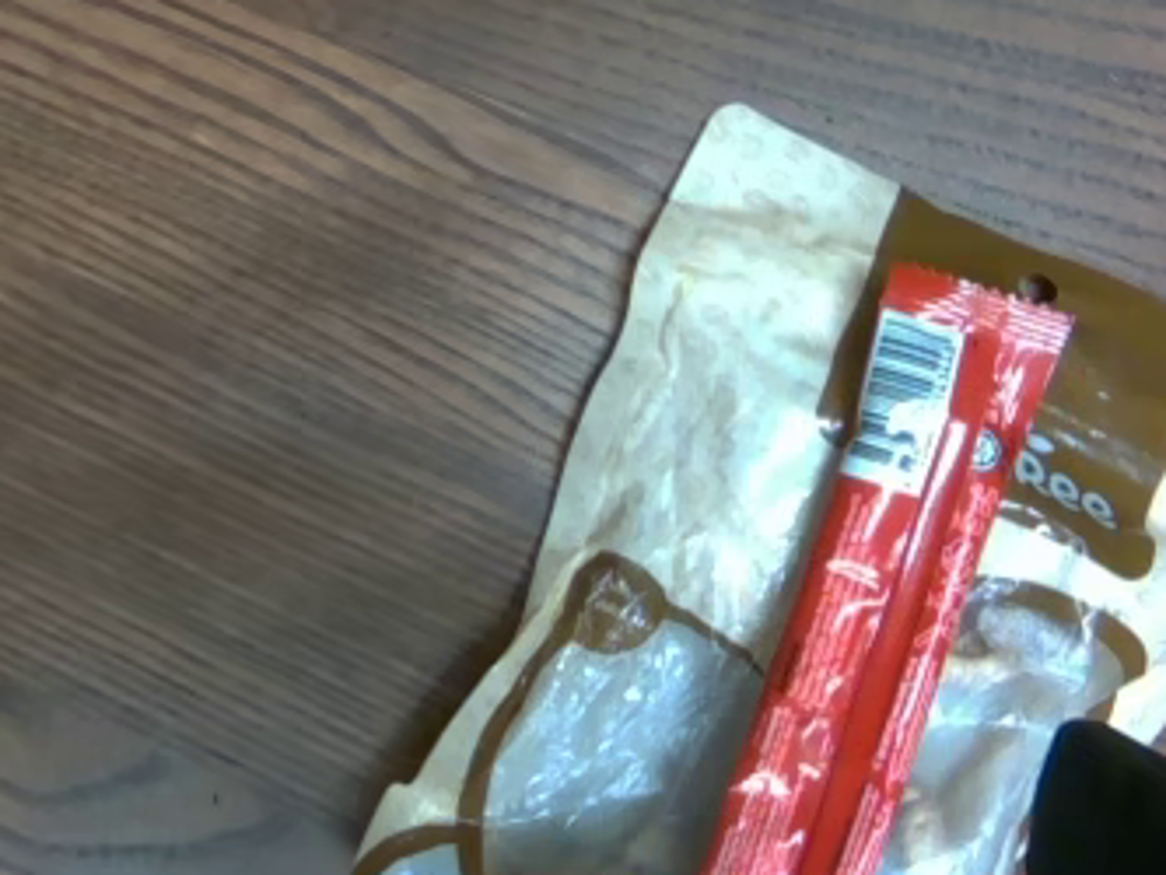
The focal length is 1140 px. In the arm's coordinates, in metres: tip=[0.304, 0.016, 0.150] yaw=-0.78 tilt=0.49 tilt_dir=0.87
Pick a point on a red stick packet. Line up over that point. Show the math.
Red stick packet: pixel (968, 344)
Going straight down, the gripper lands at: (444, 560)
Error right in the image ~ 0.100 m
Error up in the image ~ 0.047 m
Image right, in the arm's axes = (cos(yaw), sin(yaw)) = (cos(-0.78), sin(-0.78)) = (0.711, -0.703)
Image up, in the arm's axes = (-sin(yaw), cos(yaw)) = (0.703, 0.711)
Move = error right * image right + error up * image up = 0.100 * (0.711, -0.703) + 0.047 * (0.703, 0.711) = (0.104, -0.037) m
New position = tip + move = (0.304, 0.016) + (0.104, -0.037) = (0.408, -0.021) m
Distance to move = sqrt(0.104**2 + (-0.037)**2) = 0.110 m
Lined up already (within 0.02 m)? 0.110 >= 0.02, so no
